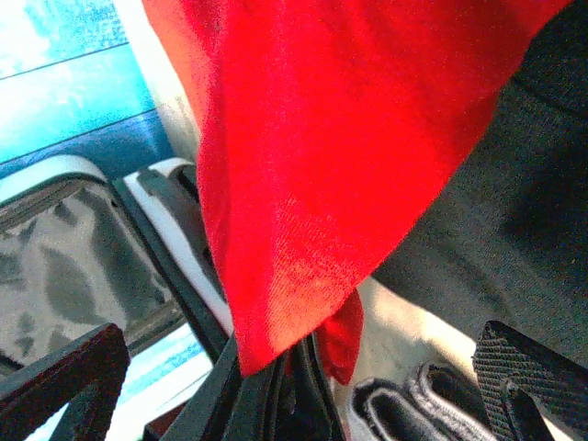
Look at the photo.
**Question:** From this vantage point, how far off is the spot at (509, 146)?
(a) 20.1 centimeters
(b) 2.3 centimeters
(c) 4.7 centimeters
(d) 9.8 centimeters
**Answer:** d

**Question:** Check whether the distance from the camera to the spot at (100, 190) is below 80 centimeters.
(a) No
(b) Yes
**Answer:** b

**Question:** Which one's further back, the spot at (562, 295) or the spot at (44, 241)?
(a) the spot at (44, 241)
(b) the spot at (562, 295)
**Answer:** a

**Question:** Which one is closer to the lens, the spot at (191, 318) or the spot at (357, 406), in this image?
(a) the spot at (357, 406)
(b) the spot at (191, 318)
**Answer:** a

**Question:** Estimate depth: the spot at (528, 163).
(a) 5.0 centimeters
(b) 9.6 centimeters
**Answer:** b

